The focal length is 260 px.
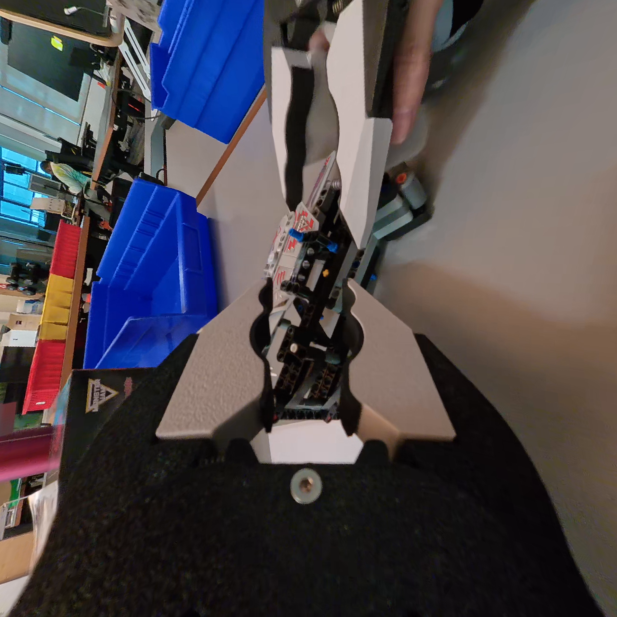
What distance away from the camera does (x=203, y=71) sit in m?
0.315

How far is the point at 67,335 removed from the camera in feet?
4.591

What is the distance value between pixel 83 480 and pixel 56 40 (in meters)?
6.870

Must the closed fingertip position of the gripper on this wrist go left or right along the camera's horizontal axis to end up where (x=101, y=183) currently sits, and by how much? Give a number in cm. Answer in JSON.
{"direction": "left", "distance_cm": 218.2}

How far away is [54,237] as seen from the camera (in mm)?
4840

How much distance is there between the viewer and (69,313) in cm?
145.8

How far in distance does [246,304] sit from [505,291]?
0.436 feet

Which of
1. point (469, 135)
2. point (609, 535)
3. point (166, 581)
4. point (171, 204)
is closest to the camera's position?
point (166, 581)

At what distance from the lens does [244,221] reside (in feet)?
1.106

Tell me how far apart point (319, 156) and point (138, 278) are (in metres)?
0.472

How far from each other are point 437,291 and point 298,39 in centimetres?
16.2

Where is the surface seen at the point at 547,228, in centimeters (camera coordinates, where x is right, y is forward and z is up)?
(11.8, 12.8, 4.0)

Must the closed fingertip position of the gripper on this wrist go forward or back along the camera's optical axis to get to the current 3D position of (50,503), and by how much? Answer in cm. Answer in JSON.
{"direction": "forward", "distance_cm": 3.9}

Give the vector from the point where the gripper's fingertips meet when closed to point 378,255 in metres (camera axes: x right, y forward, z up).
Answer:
(0.051, 0.036, 0.024)

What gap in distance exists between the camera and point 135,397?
0.233 feet

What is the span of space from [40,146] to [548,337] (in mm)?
7695

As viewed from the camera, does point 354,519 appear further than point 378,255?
No

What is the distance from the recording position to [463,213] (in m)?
0.156

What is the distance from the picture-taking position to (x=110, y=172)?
295.3 centimetres

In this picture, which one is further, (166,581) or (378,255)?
(378,255)

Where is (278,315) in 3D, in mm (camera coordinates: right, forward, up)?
(-20, 172, -4)

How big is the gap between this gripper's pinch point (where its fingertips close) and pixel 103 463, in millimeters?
116

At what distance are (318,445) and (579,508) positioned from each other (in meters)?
0.145

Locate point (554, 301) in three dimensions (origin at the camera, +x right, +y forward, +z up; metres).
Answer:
(0.117, 0.123, 0.003)

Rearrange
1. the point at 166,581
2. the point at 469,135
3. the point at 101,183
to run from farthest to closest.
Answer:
the point at 101,183 > the point at 469,135 > the point at 166,581

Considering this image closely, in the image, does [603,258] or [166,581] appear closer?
[166,581]

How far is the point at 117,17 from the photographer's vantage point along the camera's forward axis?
641 mm
